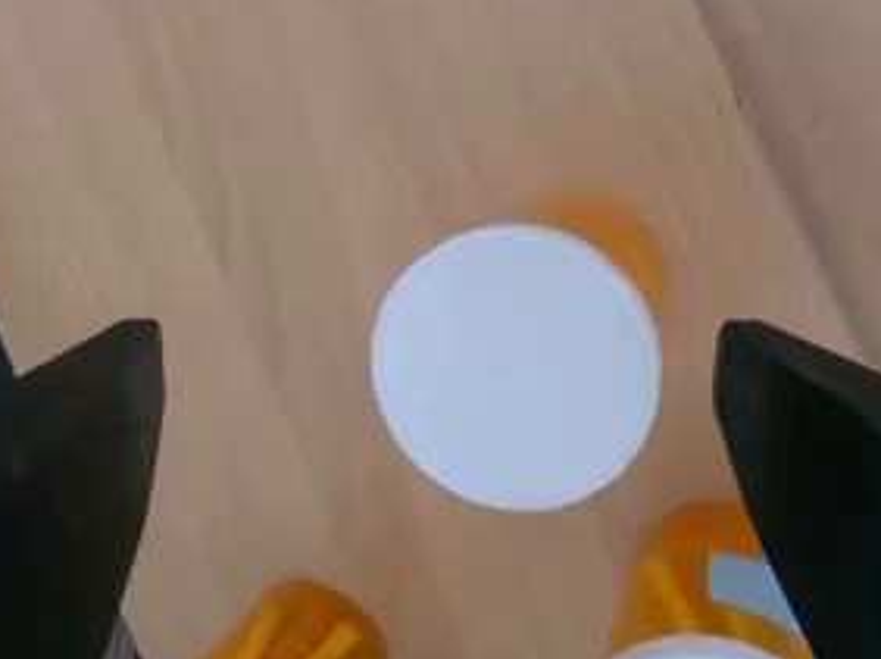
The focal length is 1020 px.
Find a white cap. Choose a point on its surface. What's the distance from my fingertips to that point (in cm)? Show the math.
Where the fingertips would meet: at (452, 359), depth ≈ 10.9 cm
White cap: at (520, 338), depth ≈ 15.5 cm
Forward = object depth - fingertip depth = 15.5 - 10.9 = 4.6 cm
Right of the fingertips ≈ 1.5 cm
Down from the fingertips ≈ 0.5 cm
Straight-line distance = sqrt(forward^2 + right^2 + down^2) = sqrt(4.6^2 + 1.5^2 + 0.5^2) = 4.9 cm
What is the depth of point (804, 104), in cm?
23.7
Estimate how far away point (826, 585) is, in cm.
8.6
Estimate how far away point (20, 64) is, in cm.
26.3
